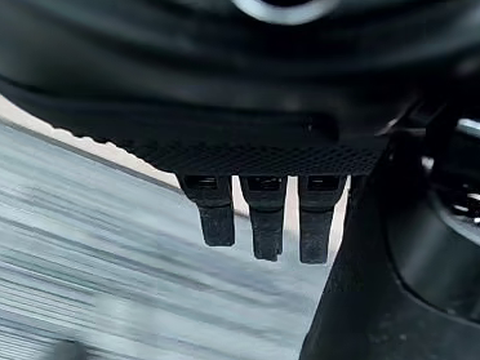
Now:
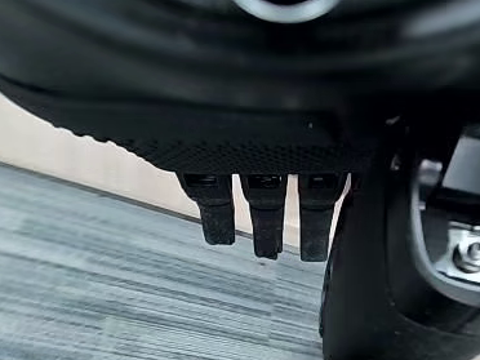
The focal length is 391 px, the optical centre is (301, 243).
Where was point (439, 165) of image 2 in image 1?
moved
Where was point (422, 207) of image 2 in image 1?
moved
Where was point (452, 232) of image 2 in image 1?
moved
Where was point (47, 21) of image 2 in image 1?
on the gripper
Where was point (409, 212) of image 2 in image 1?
moved
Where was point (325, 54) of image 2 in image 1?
on the gripper
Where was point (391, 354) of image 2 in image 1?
on the gripper
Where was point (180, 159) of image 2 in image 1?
on the gripper
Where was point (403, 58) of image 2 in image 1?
on the gripper
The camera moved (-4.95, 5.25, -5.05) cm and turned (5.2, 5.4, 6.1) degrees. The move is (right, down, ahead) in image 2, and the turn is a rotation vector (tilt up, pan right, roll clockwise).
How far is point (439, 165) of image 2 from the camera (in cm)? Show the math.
In image 1: it moved, so can't triangulate
Depth ≈ 6.1 cm
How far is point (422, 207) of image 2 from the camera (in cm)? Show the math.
In image 1: it moved, so can't triangulate
Depth ≈ 6.2 cm
